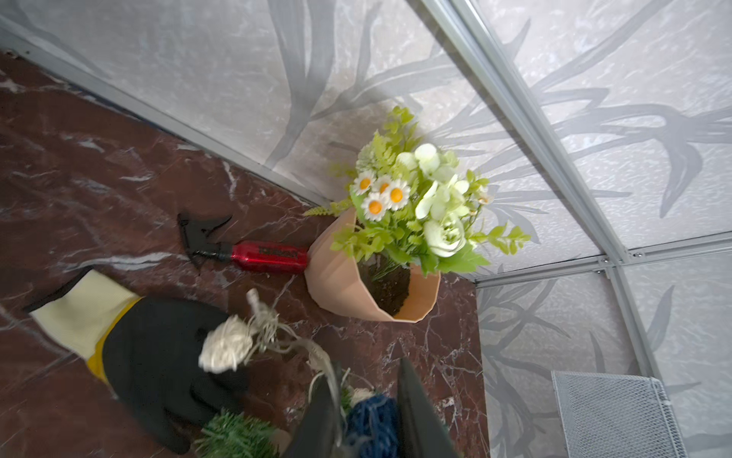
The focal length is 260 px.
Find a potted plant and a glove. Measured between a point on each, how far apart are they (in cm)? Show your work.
Potted plant: pixel (402, 234), depth: about 27.2 cm
Glove: pixel (138, 339), depth: about 29.7 cm
Difference in the image plane: about 32.3 cm
Depth difference = 29.7 - 27.2 = 2.5 cm
Distance = sqrt(difference in the image plane^2 + depth difference^2) = sqrt(32.3^2 + 2.5^2) = 32.4 cm
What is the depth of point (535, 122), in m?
0.341
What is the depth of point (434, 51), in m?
0.307
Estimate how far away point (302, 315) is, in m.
0.462
